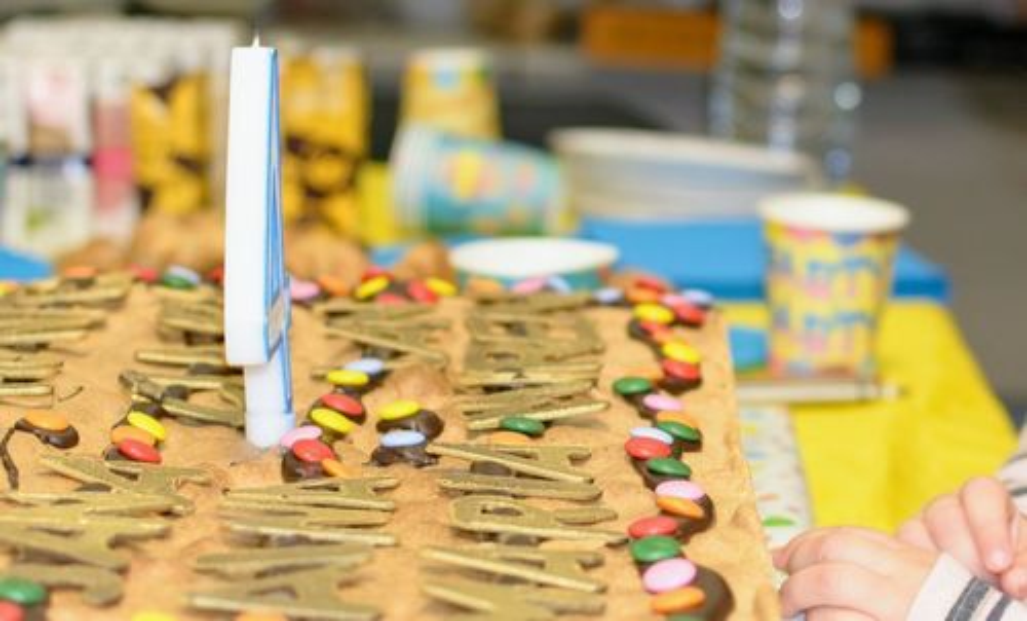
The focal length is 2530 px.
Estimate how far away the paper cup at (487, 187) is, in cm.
147.5
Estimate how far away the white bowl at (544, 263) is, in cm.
110.6
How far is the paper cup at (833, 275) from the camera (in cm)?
113.5
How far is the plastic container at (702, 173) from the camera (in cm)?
151.5
